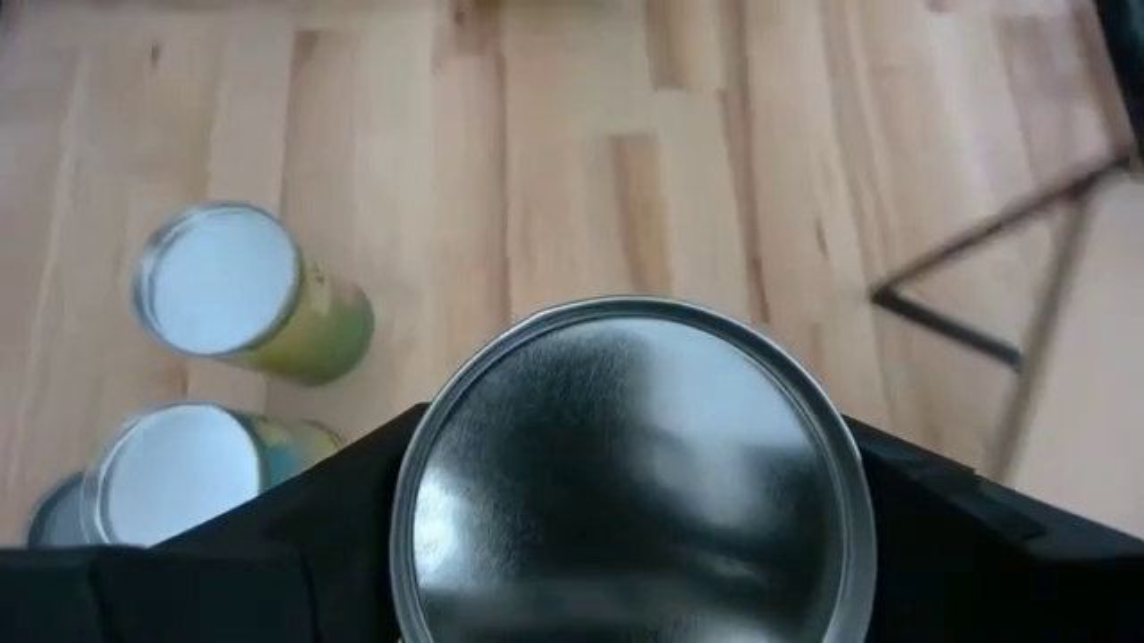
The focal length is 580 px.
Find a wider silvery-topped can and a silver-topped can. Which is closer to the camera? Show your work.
Wider silvery-topped can: pixel (633, 506), depth ≈ 7.9 cm
Silver-topped can: pixel (236, 300), depth ≈ 23.4 cm
Comparison: 7.9 < 23.4
Answer: wider silvery-topped can
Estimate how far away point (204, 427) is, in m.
0.223
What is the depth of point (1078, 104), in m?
0.361
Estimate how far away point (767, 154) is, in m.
0.355
